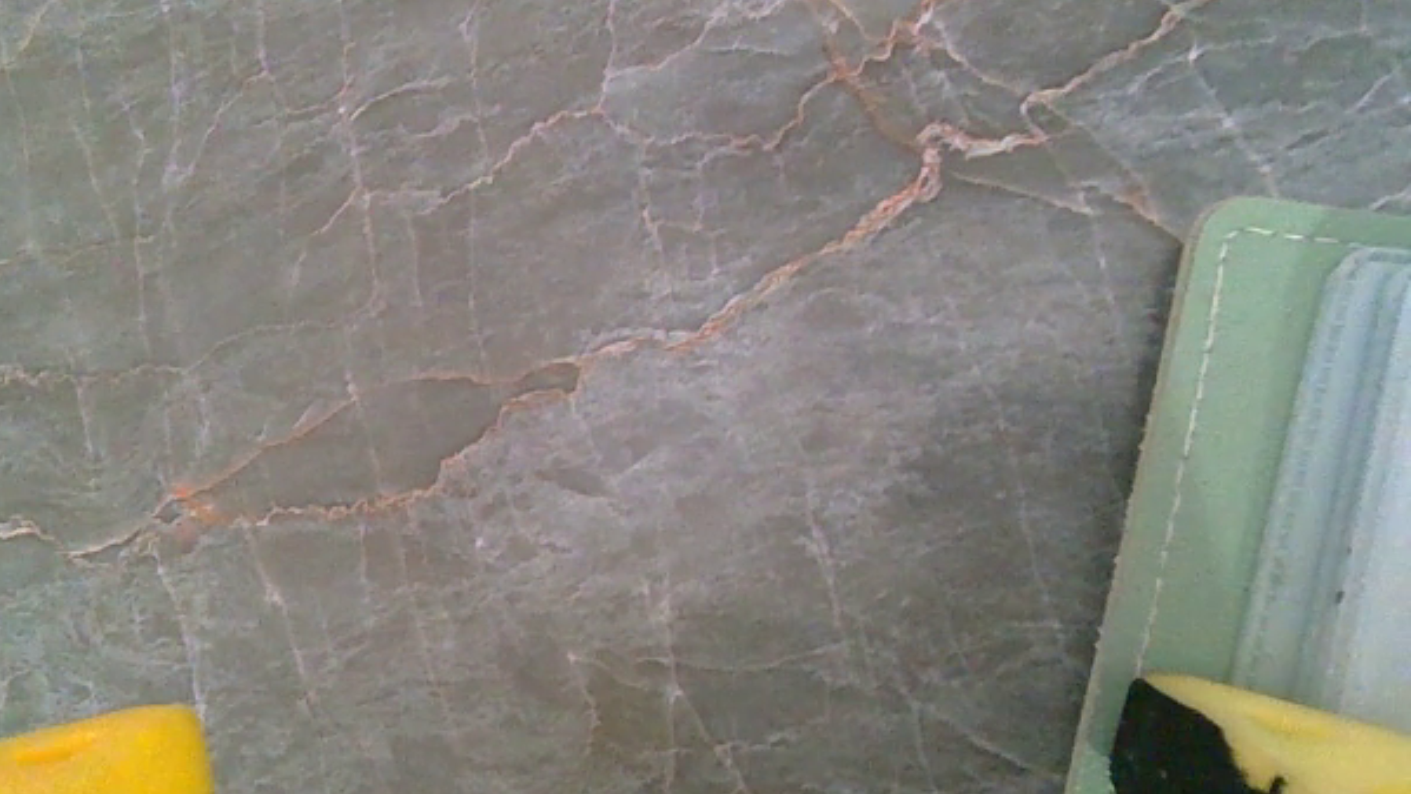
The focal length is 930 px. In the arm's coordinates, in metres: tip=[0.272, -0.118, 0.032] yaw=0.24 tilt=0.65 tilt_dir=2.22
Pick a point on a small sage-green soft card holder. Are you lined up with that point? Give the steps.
Small sage-green soft card holder: at (1251, 319)
Where the gripper would land, going straight down: (716, 685)
Error right in the image ≈ 0.062 m
Error up in the image ≈ 0.042 m
Image right, in the arm's axes = (cos(yaw), sin(yaw)) = (cos(0.24), sin(0.24)) = (0.971, 0.238)
Image up, in the arm's axes = (-sin(yaw), cos(yaw)) = (-0.238, 0.971)
Move = error right * image right + error up * image up = 0.062 * (0.971, 0.238) + 0.042 * (-0.238, 0.971) = (0.050, 0.056) m
New position = tip + move = (0.272, -0.118) + (0.050, 0.056) = (0.322, -0.062) m
Length of the move = sqrt(0.050^2 + 0.056^2) = 0.075 m
Lined up (within 0.02 m)? 0.075 >= 0.02, so no
